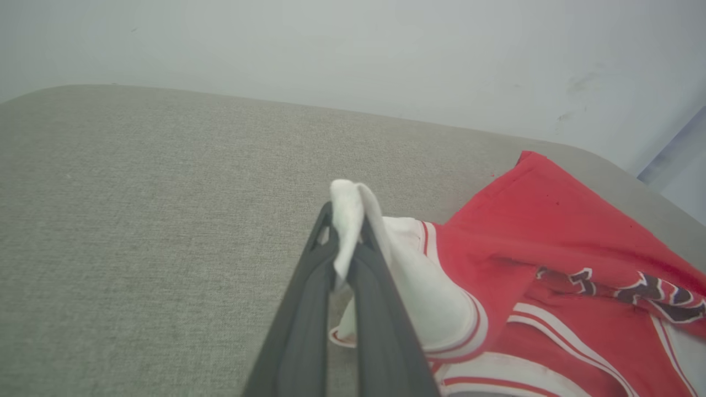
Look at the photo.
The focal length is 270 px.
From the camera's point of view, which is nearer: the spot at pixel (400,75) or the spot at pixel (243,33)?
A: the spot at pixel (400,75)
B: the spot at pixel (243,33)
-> B
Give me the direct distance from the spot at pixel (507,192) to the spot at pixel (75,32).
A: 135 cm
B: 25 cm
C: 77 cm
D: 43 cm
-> C
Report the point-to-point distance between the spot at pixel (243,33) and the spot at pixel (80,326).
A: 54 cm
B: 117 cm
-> A
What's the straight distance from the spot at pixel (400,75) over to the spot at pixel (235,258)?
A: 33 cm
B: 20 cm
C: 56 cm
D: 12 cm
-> C
